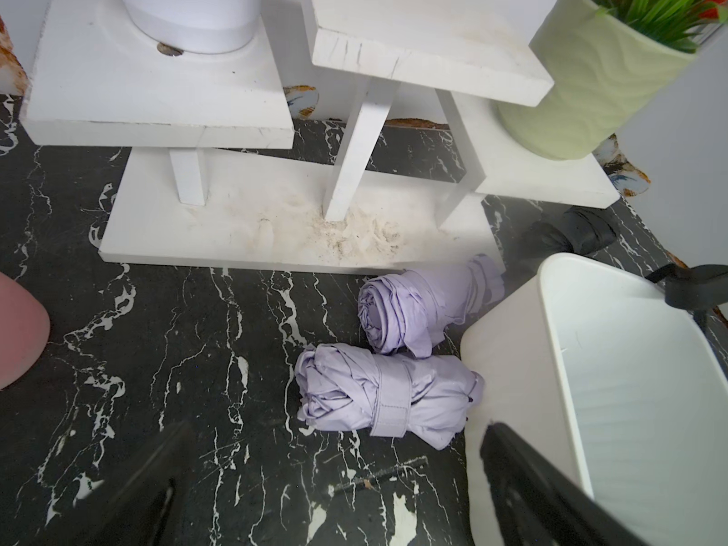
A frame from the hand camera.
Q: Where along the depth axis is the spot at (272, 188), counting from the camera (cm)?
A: 35.7cm
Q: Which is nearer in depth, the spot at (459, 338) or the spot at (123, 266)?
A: the spot at (123, 266)
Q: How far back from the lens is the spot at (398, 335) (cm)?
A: 29.1cm
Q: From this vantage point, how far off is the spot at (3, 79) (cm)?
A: 31.7cm
